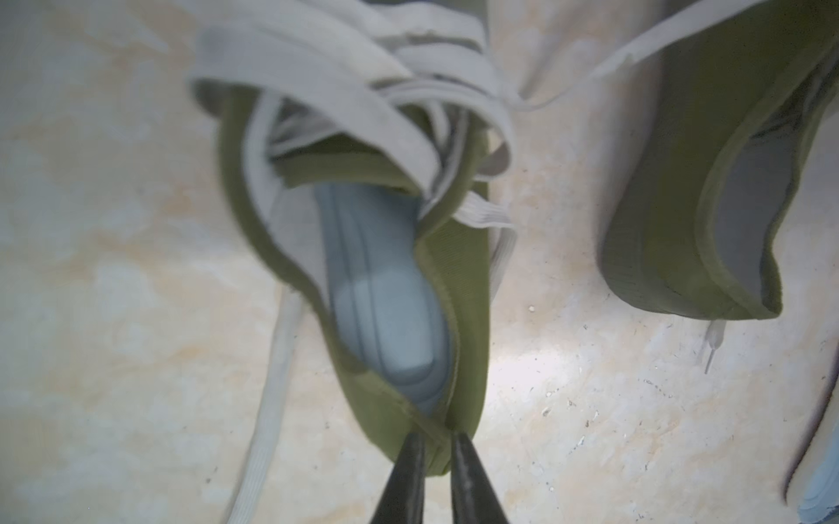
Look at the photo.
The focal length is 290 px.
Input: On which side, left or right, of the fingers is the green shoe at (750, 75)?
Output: right
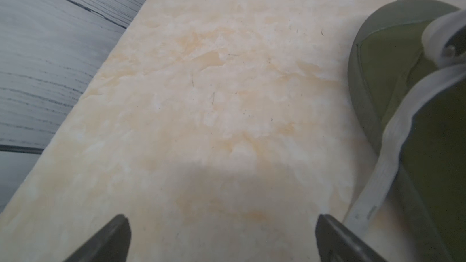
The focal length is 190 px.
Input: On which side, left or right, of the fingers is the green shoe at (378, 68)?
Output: right
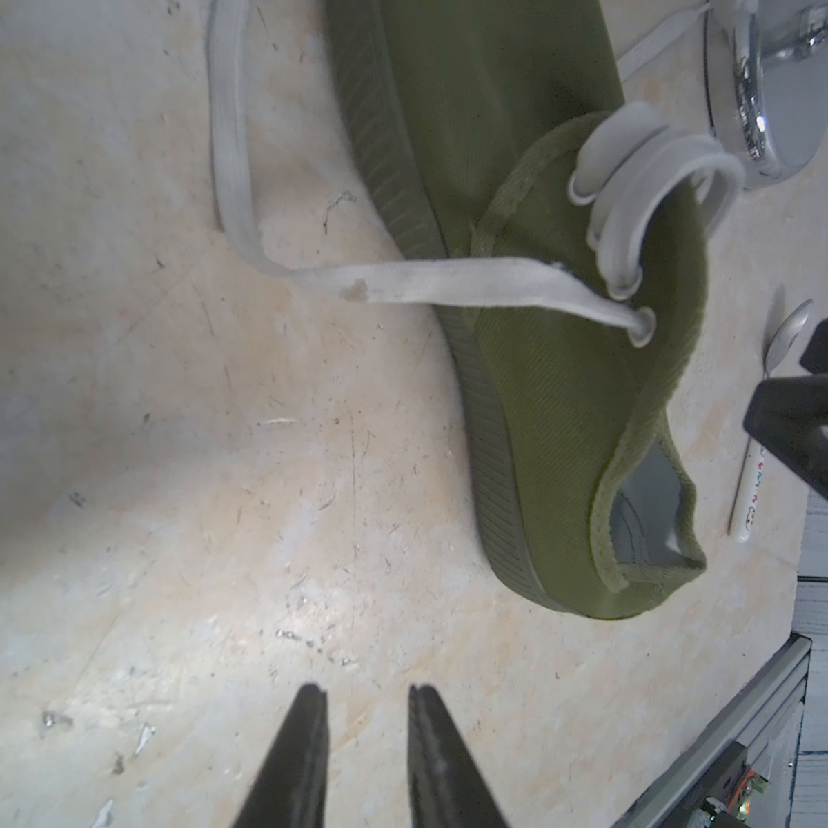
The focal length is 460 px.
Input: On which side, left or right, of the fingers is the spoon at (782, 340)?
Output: right
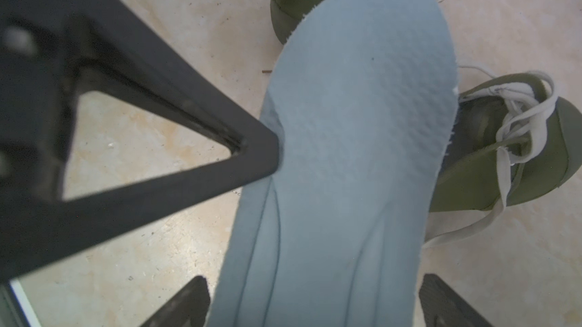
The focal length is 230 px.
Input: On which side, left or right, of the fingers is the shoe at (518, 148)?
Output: right
